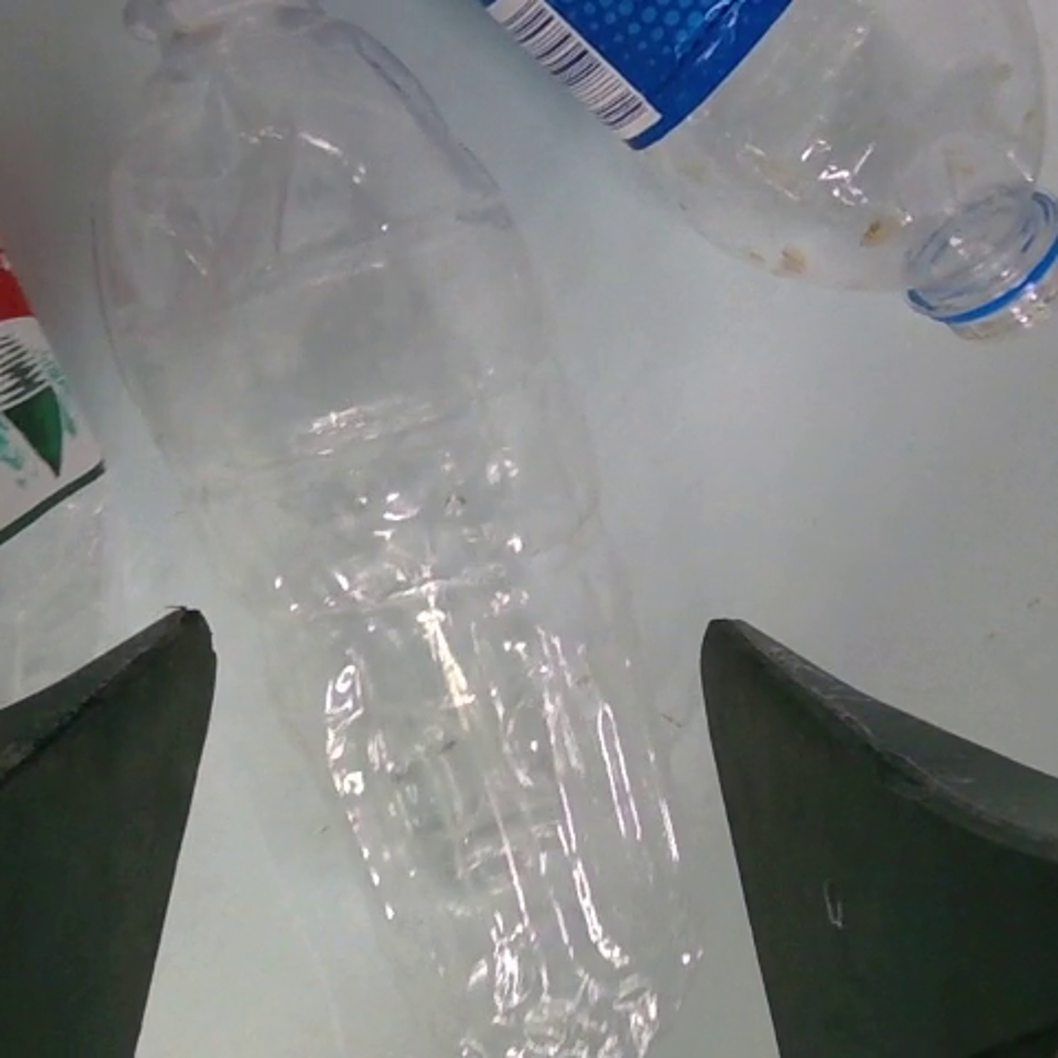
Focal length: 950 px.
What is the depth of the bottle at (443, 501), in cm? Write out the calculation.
Actual size ≈ 8.0 cm
Edge pixels: (239, 596), (585, 436)
Apparent size = sqrt((585 - 239)^2 + (596 - 436)^2) = 381 px
Depth = focal length * actual size / apparent size = 950 * 8.0 / 381 = 19.9 cm
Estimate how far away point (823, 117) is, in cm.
16.4
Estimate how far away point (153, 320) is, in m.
0.17
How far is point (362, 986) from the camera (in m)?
0.21
